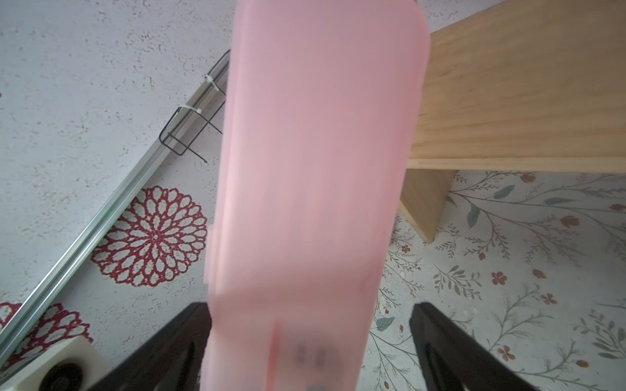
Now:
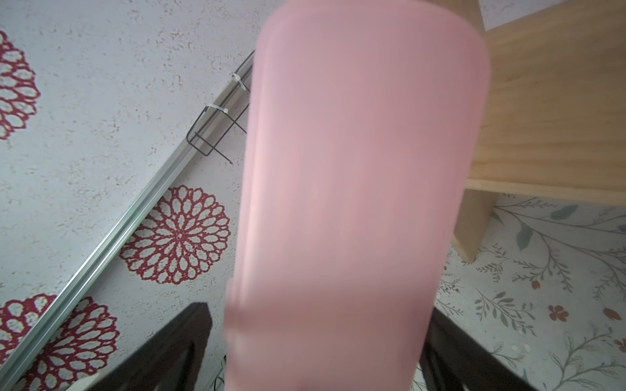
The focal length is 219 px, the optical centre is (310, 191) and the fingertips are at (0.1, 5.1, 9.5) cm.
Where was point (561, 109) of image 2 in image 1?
[477, 97]
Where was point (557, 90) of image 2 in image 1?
[475, 82]
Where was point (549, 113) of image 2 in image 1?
[468, 101]
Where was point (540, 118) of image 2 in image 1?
[462, 105]
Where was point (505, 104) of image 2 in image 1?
[438, 95]
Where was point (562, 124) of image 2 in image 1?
[477, 109]
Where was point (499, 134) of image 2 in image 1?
[433, 120]
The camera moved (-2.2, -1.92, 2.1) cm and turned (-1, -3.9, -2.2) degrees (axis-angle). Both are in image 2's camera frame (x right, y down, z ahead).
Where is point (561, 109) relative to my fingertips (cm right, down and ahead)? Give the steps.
In image 1: (477, 97)
Lens distortion: small
Corrected for the turn = (477, 97) rotated by (1, 3.9, 2.2) degrees = (507, 94)
Disparity in x = 507 - 561 = -54 px
Pixels from centre = 507 - 310 = 197 px
Depth = (focal length · move right - pixels from centre · move ahead) / disparity = (219 · (-2.2) - 197 · 2.1) / (-54) = (-481.8 - 413.7) / (-54) = -895.5 / (-54) = 16.6 cm
Right of the camera ≈ 19.2 cm
Down from the camera ≈ -5.8 cm
From the fingertips = (right, down, depth) - fingertips = (19.2, -5.8, 16.6) - (0.1, 5.1, 9.5) = (19.1, -10.9, 7.1) cm
Is that point where the fingertips would close? no
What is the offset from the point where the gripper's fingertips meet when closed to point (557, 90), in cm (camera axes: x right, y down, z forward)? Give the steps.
In image 1: (475, 82)
Lens distortion: small
Corrected for the turn = (475, 82) rotated by (1, 3.9, 2.2) degrees = (506, 78)
Disparity in x = 506 - 557 = -51 px
Pixels from centre = 506 - 310 = 196 px
Depth = (focal length · move right - pixels from centre · move ahead) / disparity = (219 · (-2.2) - 196 · 2.1) / (-51) = (-481.8 - 411.6) / (-51) = -893.4 / (-51) = 17.5 cm
Right of the camera ≈ 19.9 cm
Down from the camera ≈ -7.6 cm
From the fingertips = (right, down, depth) - fingertips = (19.9, -7.6, 17.5) - (0.1, 5.1, 9.5) = (19.8, -12.7, 8.0) cm
Is that point where the fingertips would close? no
